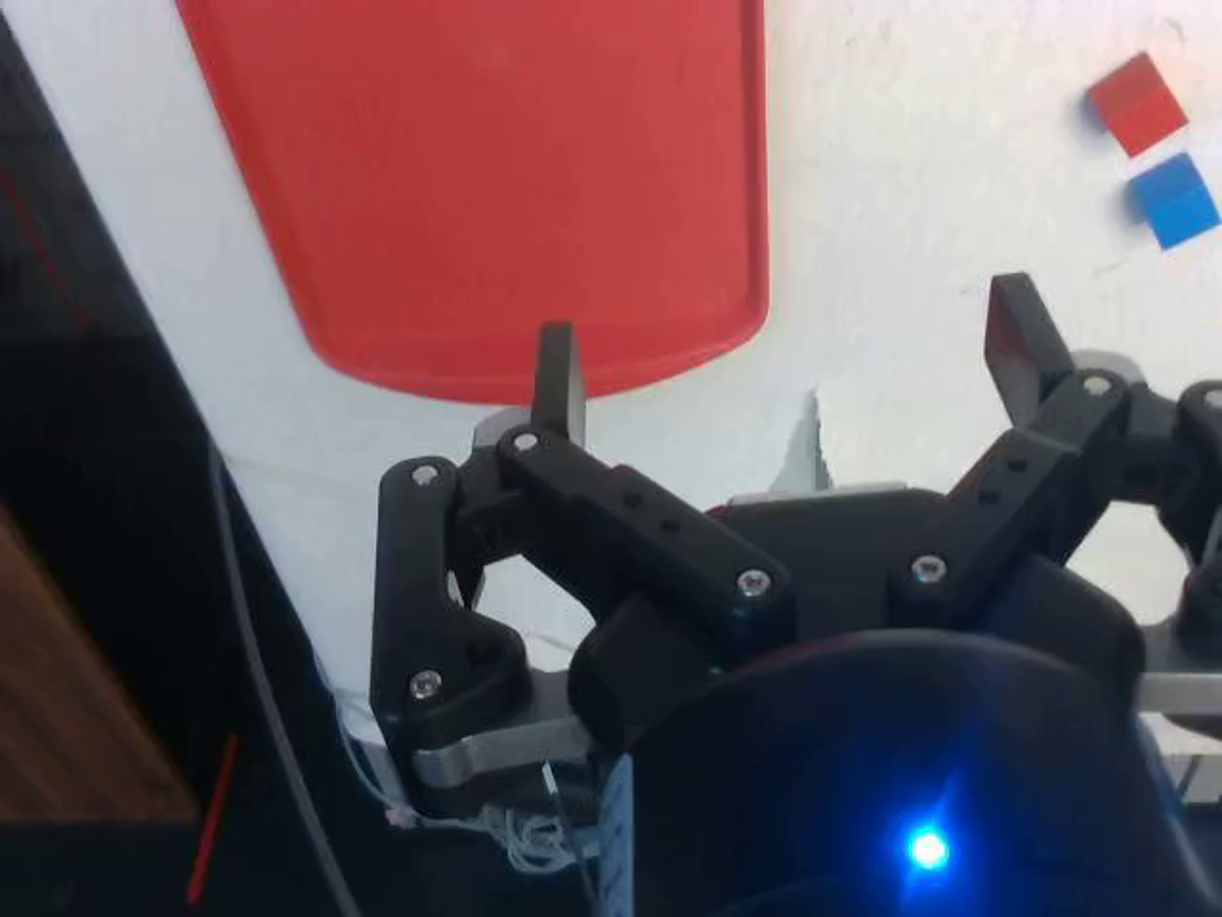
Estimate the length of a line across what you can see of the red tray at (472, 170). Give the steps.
Actual size ≈ 25.9 cm
Opposite edges: (254, 201), (764, 201)
Apparent size = 764 - 254 = 510 px
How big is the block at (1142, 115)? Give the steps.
Actual size ≈ 3.8 cm
Opposite edges: (1115, 71), (1159, 141)
Apparent size = √((1159 - 1115)² + (141 - 71)²) = 83 px
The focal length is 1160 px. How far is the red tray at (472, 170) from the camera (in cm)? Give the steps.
Distance = focal length × actual size / apparent size = 1160 × 25.9 / 510 = 58.9 cm
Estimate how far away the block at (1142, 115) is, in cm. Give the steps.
Distance = focal length × actual size / apparent size = 1160 × 3.8 / 83 = 53.1 cm
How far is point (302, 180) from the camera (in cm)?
59.7
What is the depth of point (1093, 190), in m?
0.59
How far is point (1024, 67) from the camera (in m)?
0.54
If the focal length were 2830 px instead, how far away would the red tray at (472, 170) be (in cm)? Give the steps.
Distance = focal length × actual size / apparent size = 2830 × 25.9 / 510 = 143.7 cm
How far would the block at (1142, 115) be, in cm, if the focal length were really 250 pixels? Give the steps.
Distance = focal length × actual size / apparent size = 250 × 3.8 / 83 = 11.4 cm
